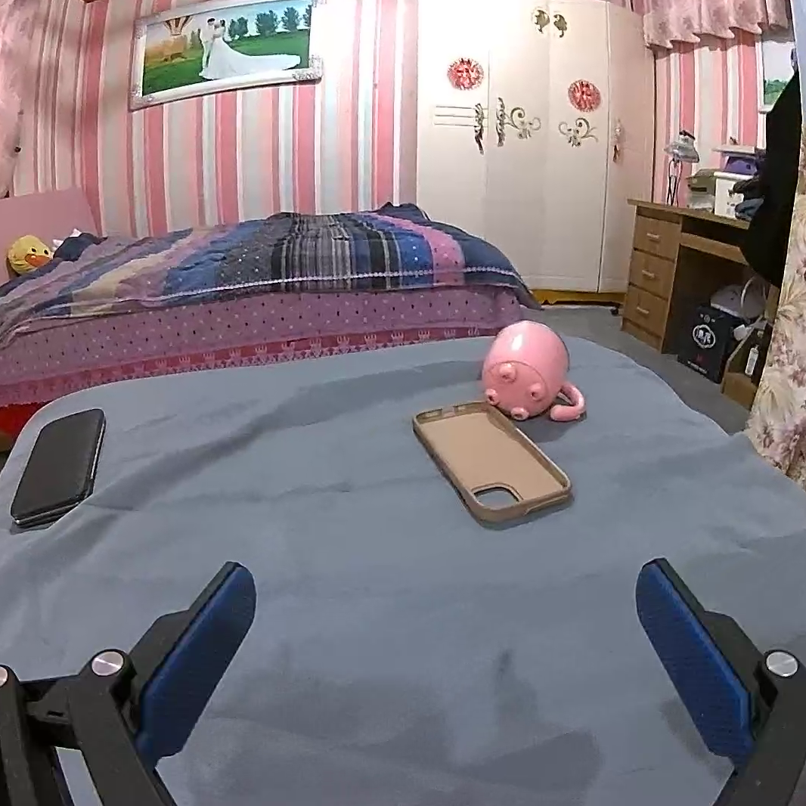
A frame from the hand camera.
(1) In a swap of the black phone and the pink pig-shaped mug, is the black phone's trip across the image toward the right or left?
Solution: right
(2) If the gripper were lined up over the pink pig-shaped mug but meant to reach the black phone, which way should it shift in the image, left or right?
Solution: left
